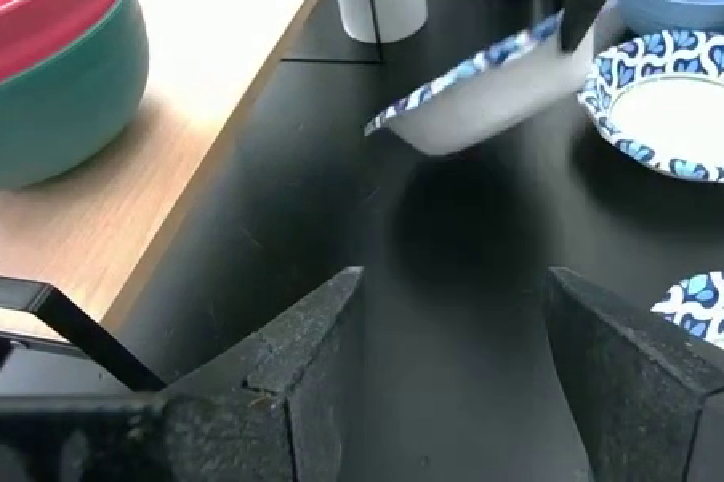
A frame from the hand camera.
how far the patterned bowl located at (710,104) from gripper fingers
In centimetres, please. No need to be exact. Digits only.
=> 44
Estimate the gripper-frame move that brings the fingertips to the green bowl located at (12,135). In centimetres, please. No need to be exact. Digits only. Count left and down and forward as positive.
=> (+17, -1, +11)
